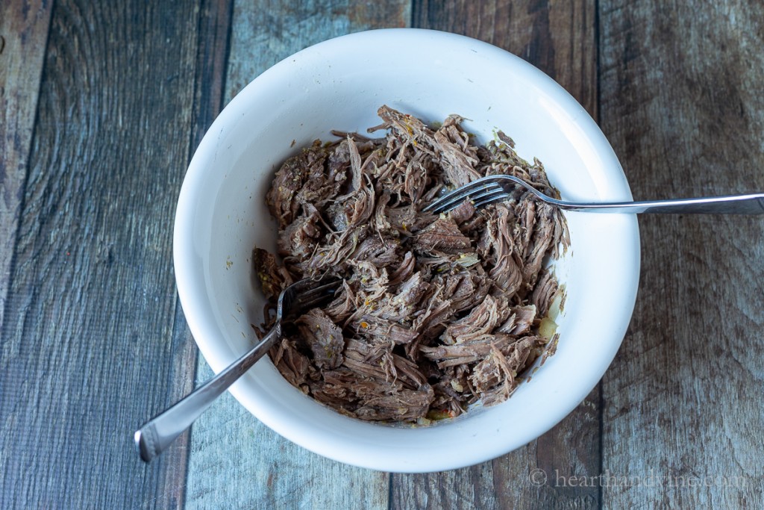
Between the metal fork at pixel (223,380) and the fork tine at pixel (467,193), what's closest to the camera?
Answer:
The closer one is the metal fork.
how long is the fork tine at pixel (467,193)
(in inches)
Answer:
It's 2.2 in long.
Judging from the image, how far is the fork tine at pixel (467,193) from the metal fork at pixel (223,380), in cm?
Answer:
I'd say 18.7 cm.
